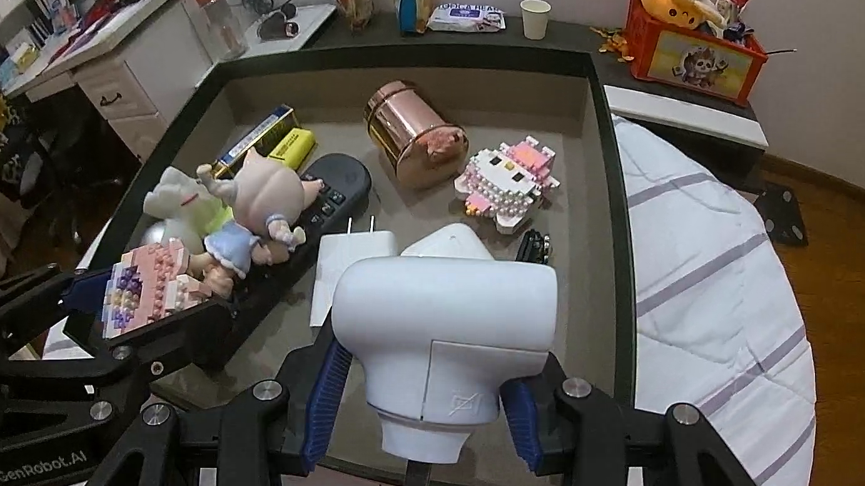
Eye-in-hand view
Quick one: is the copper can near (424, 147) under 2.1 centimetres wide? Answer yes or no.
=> no
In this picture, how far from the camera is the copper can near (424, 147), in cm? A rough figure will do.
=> 21 centimetres
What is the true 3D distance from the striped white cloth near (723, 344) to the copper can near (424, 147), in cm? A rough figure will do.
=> 20 centimetres
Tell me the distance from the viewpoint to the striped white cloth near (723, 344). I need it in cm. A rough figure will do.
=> 15 centimetres
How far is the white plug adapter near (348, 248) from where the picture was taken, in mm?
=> 188 millimetres
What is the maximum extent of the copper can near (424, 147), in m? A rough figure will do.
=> 0.07 metres
